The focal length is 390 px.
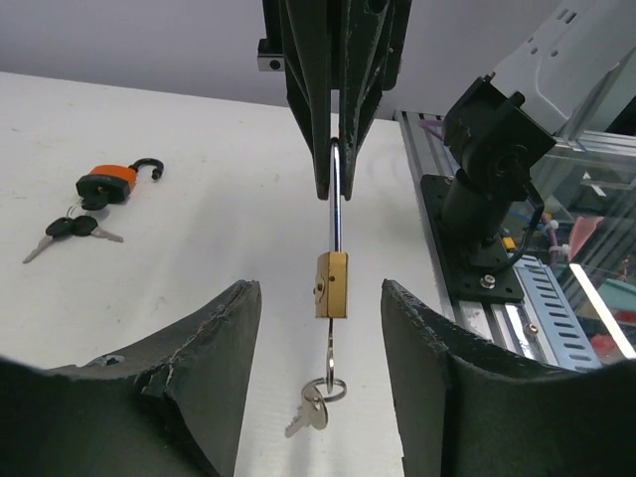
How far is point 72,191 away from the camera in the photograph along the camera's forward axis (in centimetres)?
40.1

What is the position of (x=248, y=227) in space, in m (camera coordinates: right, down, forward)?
(-0.070, -0.015, 0.391)

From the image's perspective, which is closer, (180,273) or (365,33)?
(365,33)

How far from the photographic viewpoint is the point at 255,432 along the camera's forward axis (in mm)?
246

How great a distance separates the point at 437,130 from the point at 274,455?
0.53 m

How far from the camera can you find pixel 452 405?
6.6 centimetres

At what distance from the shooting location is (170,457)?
0.07 m

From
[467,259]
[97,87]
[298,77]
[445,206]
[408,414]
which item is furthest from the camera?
[97,87]

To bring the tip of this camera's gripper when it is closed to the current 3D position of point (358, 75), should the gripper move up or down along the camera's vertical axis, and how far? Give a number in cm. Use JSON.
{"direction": "up", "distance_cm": 8.7}

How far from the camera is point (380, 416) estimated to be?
0.862ft

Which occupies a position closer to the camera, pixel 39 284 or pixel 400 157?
pixel 39 284

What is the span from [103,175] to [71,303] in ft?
0.47

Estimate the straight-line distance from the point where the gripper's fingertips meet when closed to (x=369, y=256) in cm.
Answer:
23.5

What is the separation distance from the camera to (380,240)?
399 millimetres

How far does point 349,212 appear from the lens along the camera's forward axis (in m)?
0.43

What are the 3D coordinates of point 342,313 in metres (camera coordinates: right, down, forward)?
(0.009, 0.028, 0.155)

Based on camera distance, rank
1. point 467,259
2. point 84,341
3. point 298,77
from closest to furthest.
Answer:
point 298,77 < point 84,341 < point 467,259

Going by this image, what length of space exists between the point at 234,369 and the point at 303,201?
33.4 centimetres

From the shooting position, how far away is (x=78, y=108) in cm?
53.3

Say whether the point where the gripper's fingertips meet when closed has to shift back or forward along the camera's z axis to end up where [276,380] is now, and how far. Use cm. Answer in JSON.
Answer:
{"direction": "forward", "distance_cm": 12.5}

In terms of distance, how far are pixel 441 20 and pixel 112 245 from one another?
537 mm

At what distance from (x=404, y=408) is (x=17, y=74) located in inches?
31.63

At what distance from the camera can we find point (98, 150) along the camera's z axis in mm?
463

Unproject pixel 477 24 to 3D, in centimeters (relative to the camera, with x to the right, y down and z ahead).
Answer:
(23.4, -32.1, 56.7)

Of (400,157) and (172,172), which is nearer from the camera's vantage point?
(172,172)

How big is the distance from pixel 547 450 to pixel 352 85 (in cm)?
14.8

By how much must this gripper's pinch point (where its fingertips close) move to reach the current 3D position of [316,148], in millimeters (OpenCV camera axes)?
(-1, -59, 21)
